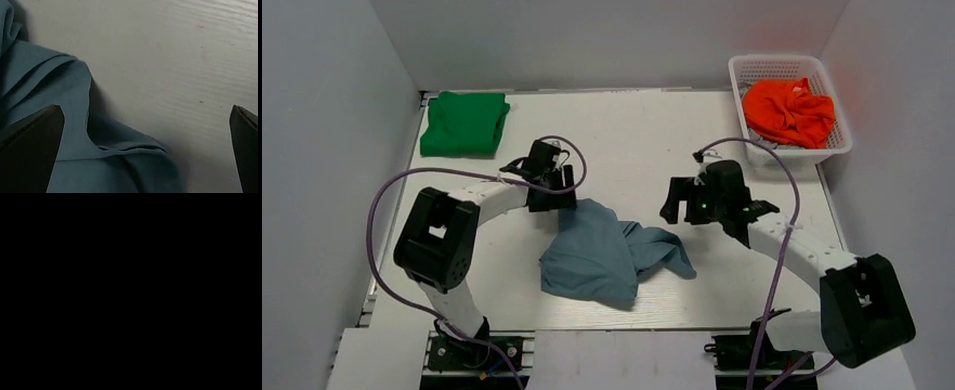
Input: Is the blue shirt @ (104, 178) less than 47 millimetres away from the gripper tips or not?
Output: no
